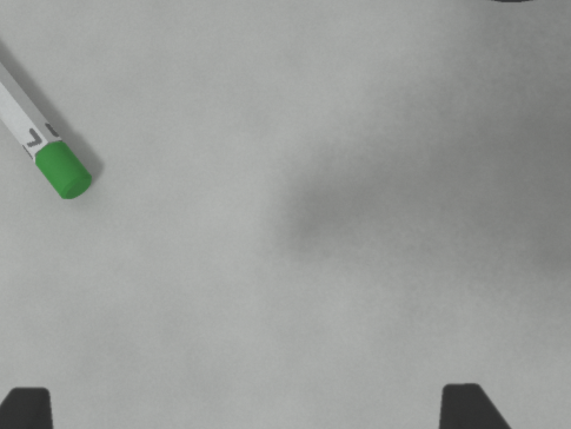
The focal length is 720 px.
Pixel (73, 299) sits 8.2 inches from the camera.
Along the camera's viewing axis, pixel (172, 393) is 7.8 inches out.
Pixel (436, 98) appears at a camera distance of 7.8 inches.
